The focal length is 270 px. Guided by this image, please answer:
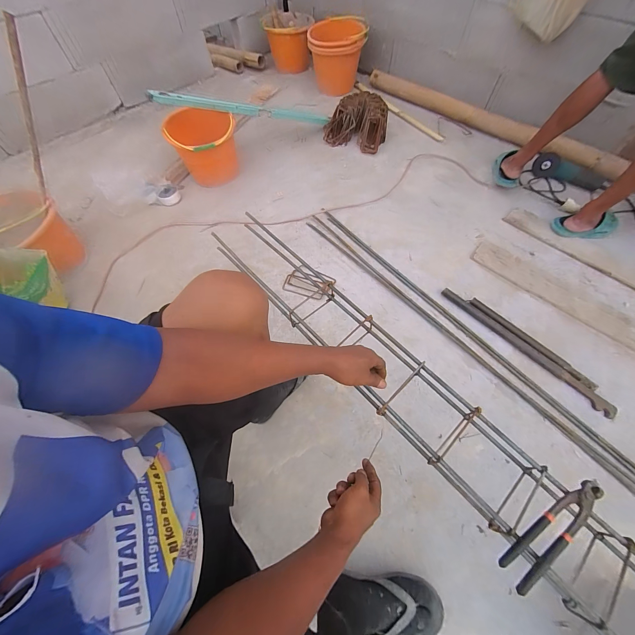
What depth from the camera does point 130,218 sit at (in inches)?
49.53

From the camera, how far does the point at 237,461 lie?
2.310 feet

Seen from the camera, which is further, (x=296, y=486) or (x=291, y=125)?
(x=291, y=125)

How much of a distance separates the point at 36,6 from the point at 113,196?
1.057 m

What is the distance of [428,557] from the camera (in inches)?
24.33

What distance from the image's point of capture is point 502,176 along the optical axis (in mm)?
1227

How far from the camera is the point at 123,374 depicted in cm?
26.5

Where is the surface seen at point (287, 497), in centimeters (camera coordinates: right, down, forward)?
(-7.3, 44.7, 68.2)

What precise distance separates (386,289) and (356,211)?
0.420m

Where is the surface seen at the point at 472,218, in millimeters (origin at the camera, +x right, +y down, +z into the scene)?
(648, -416, 1149)

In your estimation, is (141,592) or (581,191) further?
(581,191)

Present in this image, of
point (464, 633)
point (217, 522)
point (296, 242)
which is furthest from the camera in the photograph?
point (296, 242)

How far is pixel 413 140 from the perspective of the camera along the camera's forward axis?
146.9 cm

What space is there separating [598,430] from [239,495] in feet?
3.171

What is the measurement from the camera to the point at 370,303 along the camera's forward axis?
0.962 meters

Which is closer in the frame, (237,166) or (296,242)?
(296,242)

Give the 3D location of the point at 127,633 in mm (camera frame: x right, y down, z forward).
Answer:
(-147, 245, 213)

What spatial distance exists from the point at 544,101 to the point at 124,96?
2342mm

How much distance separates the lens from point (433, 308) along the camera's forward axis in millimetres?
938

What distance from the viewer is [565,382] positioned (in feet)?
2.628

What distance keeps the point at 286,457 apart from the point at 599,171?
5.610ft

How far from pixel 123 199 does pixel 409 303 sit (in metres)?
1.308

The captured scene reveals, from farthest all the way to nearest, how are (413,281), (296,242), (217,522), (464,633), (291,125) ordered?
(291,125) → (296,242) → (413,281) → (464,633) → (217,522)
